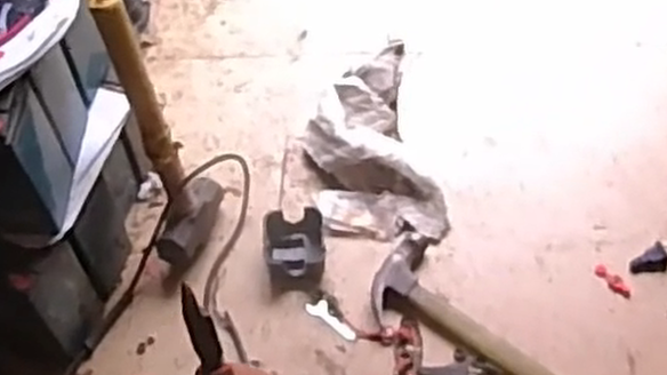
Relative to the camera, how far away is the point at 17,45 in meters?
0.778

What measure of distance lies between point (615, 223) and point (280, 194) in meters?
0.424

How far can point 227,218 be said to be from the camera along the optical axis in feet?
3.536

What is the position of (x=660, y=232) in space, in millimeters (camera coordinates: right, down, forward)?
(406, 56, 1064)

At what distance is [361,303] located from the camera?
1011mm

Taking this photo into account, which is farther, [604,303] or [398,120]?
[398,120]

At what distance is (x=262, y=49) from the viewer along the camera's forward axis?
1.275 metres

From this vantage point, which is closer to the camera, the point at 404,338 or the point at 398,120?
the point at 404,338

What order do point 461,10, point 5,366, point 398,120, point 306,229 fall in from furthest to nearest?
point 461,10 > point 398,120 > point 306,229 > point 5,366

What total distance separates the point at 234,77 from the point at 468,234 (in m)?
0.406

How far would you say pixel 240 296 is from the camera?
1.027 metres

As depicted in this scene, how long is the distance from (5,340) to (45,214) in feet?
0.613

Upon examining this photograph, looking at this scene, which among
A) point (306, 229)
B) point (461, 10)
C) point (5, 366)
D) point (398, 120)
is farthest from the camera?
point (461, 10)

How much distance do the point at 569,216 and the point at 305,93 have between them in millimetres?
392

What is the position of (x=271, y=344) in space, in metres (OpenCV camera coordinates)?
(-0.072, 0.181, 0.991)

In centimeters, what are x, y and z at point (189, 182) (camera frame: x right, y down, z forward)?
(-17.7, -0.6, 105.4)

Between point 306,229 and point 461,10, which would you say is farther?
point 461,10

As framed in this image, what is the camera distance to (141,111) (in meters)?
0.933

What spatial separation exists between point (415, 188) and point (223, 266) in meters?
0.259

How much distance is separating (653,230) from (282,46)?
584mm

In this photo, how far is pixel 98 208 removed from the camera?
0.983 metres

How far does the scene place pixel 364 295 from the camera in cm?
101.5

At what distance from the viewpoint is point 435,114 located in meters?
1.175
